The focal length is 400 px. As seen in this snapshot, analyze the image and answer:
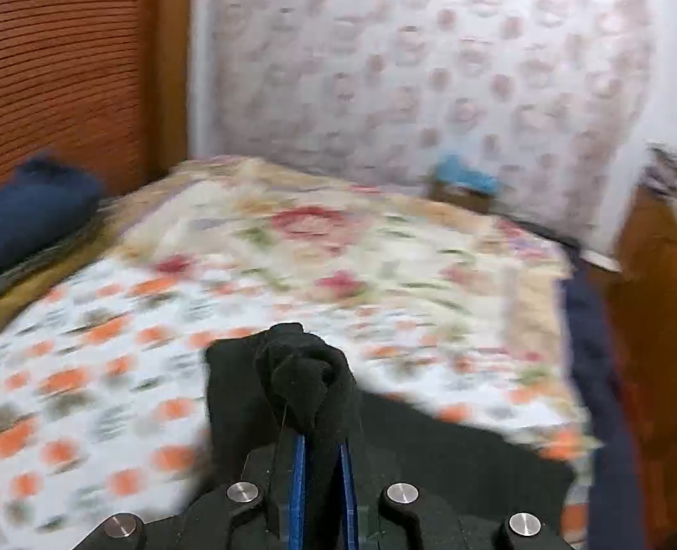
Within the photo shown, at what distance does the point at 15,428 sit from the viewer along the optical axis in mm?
244

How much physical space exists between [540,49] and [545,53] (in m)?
0.027

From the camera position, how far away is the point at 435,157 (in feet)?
6.477

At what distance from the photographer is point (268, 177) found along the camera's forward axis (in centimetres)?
147.4

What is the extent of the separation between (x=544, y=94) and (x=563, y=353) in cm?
141.3

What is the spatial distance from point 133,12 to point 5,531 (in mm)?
1327

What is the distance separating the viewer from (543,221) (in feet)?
6.246

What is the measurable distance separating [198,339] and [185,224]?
2.590ft

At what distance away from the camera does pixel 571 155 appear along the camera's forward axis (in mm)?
1718

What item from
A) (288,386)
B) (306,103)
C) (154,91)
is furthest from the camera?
(306,103)

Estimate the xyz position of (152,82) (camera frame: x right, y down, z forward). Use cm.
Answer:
(-60.5, -66.3, 116.7)

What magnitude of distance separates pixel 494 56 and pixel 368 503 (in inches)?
80.84

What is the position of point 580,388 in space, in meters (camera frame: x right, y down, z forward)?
(0.504, 0.219, 0.717)

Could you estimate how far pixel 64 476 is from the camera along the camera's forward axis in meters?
0.229

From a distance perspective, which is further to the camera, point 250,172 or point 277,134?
point 277,134

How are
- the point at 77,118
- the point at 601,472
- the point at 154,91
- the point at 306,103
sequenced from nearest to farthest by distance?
the point at 601,472 → the point at 77,118 → the point at 154,91 → the point at 306,103

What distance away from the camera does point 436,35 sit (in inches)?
66.40

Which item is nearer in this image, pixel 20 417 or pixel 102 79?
pixel 20 417

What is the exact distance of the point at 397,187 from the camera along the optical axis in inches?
82.95

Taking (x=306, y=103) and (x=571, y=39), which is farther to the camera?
(x=306, y=103)

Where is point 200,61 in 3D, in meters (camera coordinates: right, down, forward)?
(-0.754, -1.230, 2.004)

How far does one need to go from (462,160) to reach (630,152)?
2.934ft

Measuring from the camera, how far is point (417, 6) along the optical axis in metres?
1.636
